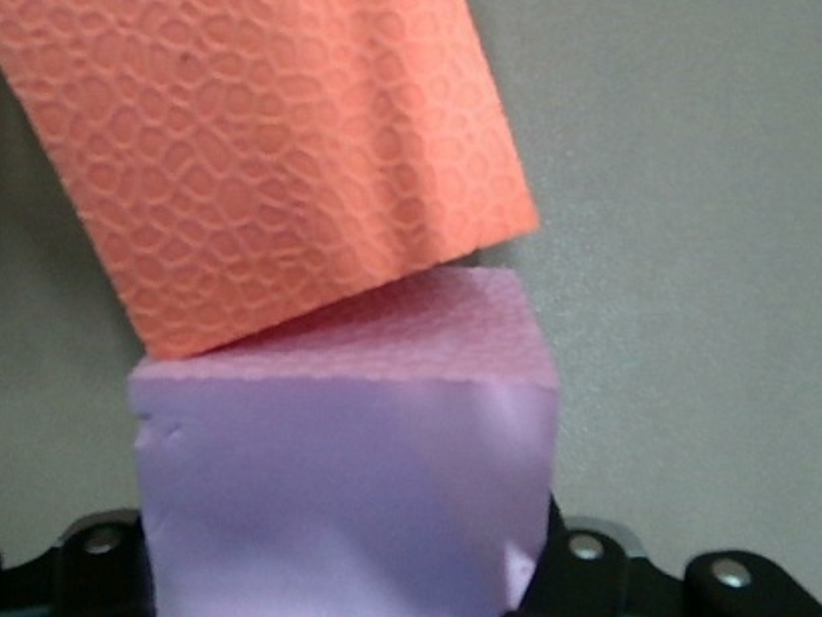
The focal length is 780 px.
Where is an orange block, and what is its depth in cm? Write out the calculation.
Position in the image: (240, 55)
Edges: (55, 164), (466, 13)
Apparent size = sqrt((466 - 55)^2 + (164 - 13)^2) = 438 px
True size: about 5.6 cm
Distance from the camera = focal length * true size / apparent size = 780 * 5.6 / 438 = 10.0 cm
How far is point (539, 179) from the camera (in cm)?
17.3
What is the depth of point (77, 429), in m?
0.18
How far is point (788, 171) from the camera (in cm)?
17.9
